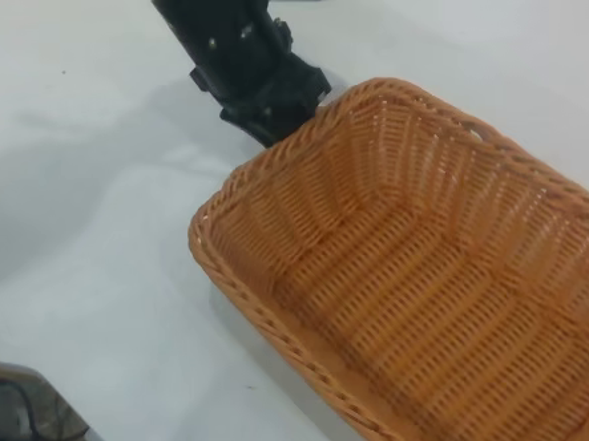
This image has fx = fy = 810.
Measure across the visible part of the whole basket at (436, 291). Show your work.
Actual span: about 20.4 cm
Opposite edges: (343, 415), (560, 174)
Apparent span = sqrt((560 - 343)^2 + (415 - 174)^2) = 324 px
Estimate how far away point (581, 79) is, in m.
0.637
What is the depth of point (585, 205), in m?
0.493
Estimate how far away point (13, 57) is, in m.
0.784
